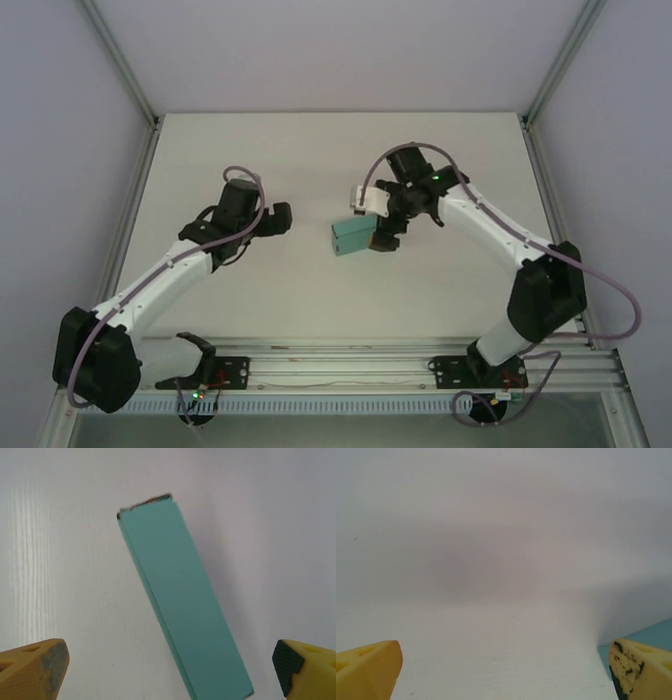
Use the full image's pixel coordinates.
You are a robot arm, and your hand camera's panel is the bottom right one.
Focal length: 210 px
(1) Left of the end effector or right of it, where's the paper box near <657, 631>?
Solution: Looks like right.
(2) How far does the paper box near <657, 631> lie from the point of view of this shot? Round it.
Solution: Its depth is about 0.28 meters.
